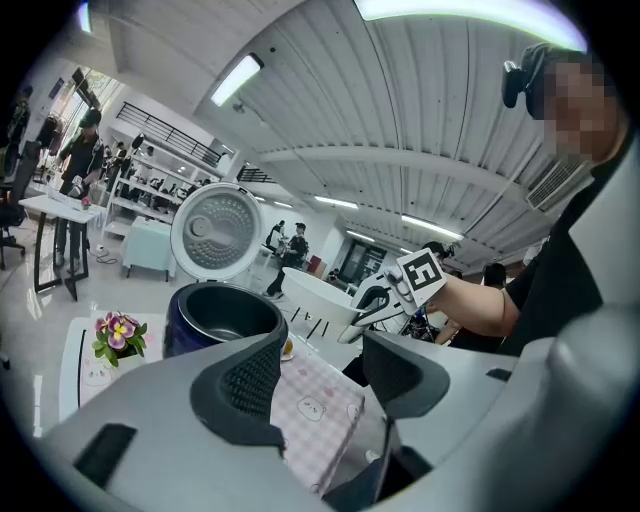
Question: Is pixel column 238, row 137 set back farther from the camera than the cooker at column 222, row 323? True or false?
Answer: True.

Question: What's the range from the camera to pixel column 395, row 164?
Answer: 167.1 centimeters.

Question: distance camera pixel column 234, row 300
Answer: 38.4 centimeters.

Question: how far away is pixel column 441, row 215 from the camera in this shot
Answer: 229.3 centimeters.

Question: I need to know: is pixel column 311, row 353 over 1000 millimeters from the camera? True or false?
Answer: False.

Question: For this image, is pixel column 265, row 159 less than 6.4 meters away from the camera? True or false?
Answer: True.

